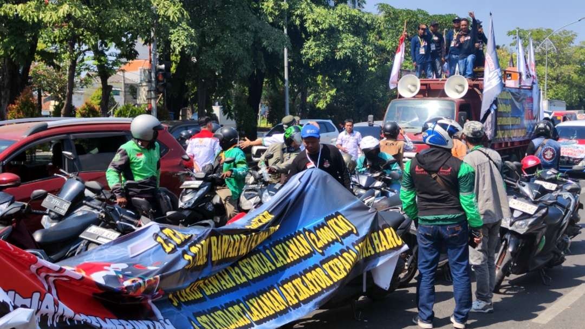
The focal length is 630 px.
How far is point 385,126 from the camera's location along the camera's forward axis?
1011 cm

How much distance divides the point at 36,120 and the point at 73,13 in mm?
5736

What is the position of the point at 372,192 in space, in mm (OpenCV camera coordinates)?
(929, 327, 7363)

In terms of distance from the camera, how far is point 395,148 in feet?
33.9

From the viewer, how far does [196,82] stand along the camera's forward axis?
2300 cm

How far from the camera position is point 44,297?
11.7ft

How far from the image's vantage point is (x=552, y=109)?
4338 centimetres

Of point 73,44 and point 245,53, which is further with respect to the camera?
point 245,53

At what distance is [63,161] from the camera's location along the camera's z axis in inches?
289

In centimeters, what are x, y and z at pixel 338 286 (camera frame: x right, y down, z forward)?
(39, 103, 538)

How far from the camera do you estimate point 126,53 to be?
53.9 ft

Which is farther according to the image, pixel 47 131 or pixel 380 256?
pixel 47 131

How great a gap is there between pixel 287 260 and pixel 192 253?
1020mm

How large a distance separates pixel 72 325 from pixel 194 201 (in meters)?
3.42

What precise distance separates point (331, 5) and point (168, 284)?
2601 centimetres

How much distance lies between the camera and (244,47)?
21.8 m

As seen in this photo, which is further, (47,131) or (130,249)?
(47,131)

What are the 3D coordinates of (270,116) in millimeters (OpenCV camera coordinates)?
(-1205, -2619, 34812)

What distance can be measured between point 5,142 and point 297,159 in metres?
3.18

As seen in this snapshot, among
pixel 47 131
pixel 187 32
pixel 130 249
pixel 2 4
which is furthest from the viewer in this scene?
pixel 187 32

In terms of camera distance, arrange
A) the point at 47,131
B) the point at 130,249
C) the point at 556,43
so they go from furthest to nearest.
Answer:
1. the point at 556,43
2. the point at 47,131
3. the point at 130,249

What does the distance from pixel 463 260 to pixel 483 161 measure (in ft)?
3.85

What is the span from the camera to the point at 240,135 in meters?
25.3
